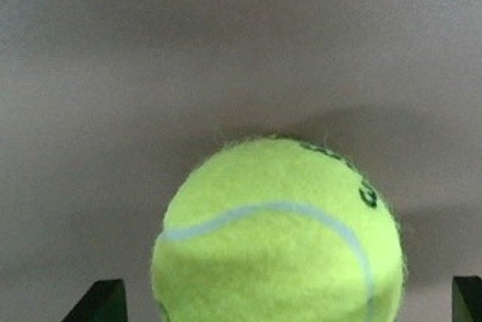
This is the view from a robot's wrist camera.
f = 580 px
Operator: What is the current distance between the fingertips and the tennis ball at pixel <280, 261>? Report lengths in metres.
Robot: 0.036
